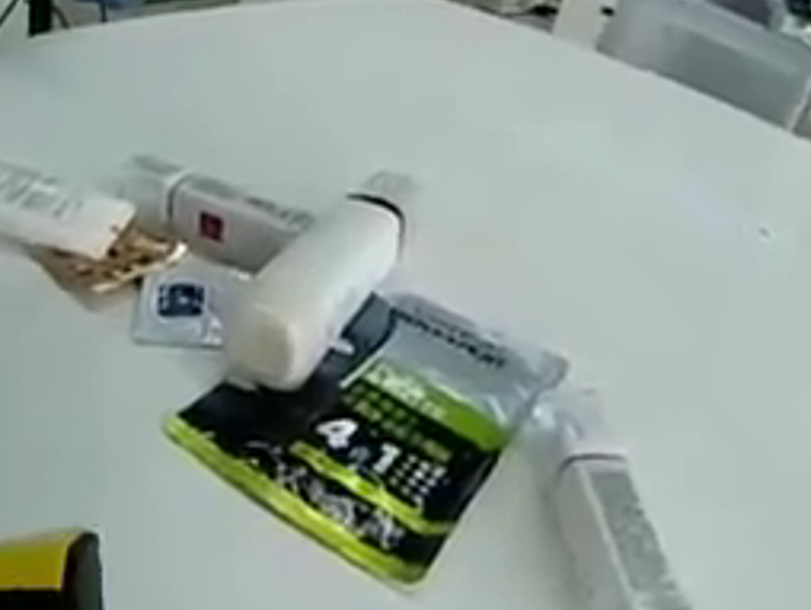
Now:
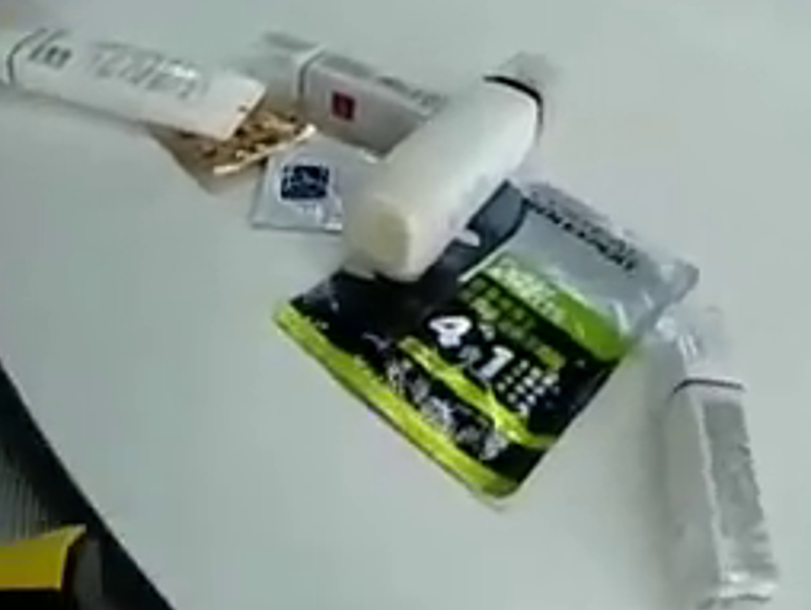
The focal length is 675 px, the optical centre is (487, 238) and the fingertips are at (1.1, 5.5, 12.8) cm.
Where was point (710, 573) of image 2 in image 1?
out of view
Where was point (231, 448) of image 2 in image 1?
[134, 556]
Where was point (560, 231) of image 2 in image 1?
[430, 337]
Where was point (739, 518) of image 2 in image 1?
[646, 572]
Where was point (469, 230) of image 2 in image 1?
[343, 339]
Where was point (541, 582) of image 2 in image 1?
out of view
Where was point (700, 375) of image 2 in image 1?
[585, 450]
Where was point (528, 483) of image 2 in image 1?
[434, 568]
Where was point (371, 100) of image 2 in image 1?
[240, 220]
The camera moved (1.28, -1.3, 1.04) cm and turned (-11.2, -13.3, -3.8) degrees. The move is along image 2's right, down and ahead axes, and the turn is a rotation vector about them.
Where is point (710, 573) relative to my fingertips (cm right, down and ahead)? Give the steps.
Same point in image 1: out of view, so can't triangulate
Depth ≈ 17.9 cm
Right of the camera ≈ 6.8 cm
Down from the camera ≈ 10.2 cm
Offset = (right, down, depth) − fingertips = (6.8, 10.2, 17.9) − (1.1, 5.5, 12.8) = (5.7, 4.7, 5.1) cm
Between the fingers? no
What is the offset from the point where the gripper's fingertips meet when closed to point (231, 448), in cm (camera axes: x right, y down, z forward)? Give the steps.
Same point in image 1: (134, 556)
Lens distortion: too large to triangulate
Depth ≈ 20.9 cm
Right of the camera ≈ -8.7 cm
Down from the camera ≈ 7.1 cm
Offset = (right, down, depth) − fingertips = (-8.7, 7.1, 20.9) − (1.1, 5.5, 12.8) = (-9.8, 1.6, 8.1) cm
Between the fingers? no
